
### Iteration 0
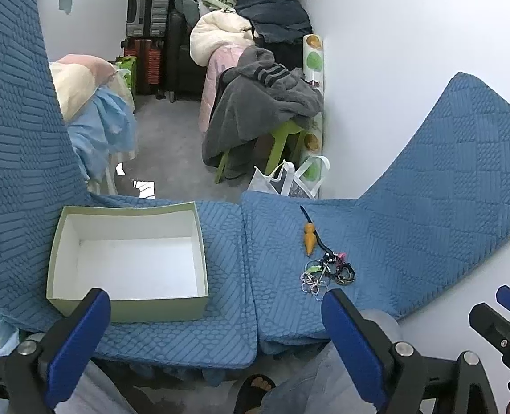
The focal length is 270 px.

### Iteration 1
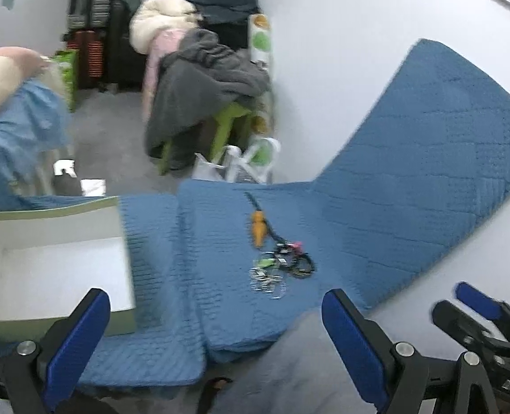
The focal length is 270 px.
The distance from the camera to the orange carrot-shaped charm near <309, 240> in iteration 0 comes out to 61 cm.
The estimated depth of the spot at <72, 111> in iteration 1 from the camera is 125 cm.
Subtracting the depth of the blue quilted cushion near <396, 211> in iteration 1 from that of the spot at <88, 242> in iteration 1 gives -10 cm.
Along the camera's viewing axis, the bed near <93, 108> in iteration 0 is 59 cm out.
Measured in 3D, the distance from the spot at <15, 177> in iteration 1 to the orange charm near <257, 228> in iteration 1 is 55 cm.
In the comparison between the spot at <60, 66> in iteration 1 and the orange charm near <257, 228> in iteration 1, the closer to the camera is the orange charm near <257, 228> in iteration 1.
